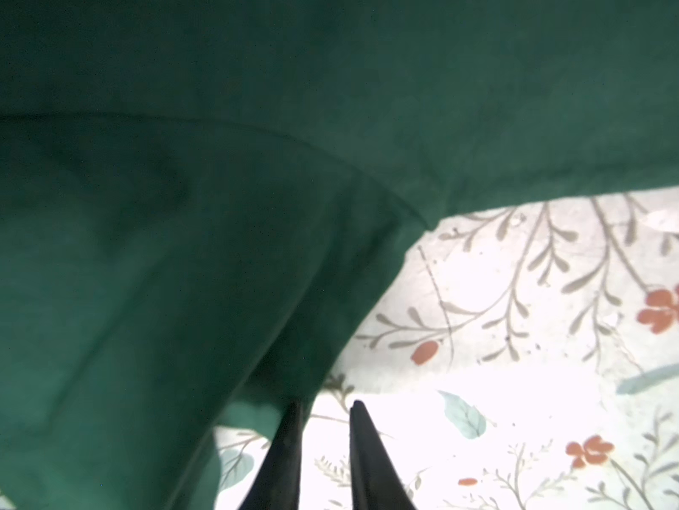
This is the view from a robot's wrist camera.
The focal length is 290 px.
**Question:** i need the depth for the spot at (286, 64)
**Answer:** Around 6.6 centimetres.

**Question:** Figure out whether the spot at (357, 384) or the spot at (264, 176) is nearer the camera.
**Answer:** The spot at (264, 176).

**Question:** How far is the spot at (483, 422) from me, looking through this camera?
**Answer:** Somewhere near 11.5 centimetres.

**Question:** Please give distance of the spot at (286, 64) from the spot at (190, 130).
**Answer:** My estimate is 2.8 centimetres.

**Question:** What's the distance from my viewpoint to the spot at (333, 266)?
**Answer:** It's roughly 8.5 centimetres from the lens.

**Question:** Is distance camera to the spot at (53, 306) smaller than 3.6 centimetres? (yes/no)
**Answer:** no

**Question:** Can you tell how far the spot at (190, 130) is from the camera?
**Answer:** It's about 6.9 centimetres away.

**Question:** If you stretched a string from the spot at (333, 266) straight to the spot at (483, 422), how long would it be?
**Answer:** Straight line: 8.7 centimetres.

